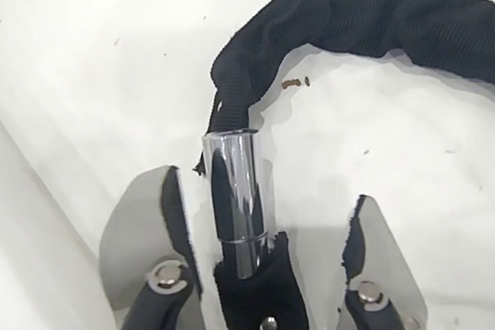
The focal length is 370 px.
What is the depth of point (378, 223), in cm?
11.6
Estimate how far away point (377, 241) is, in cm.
10.9
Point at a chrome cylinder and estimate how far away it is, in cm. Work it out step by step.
Position in the image: (240, 201)
Edges: (229, 132), (253, 273)
Size in the image = sqrt((253 - 229)^2 + (273 - 132)^2) = 143 px
Physical size ≈ 4.7 cm
Depth = focal length * physical size / size in the image = 370 * 4.7 / 143 = 12.2 cm
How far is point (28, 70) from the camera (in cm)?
18.4
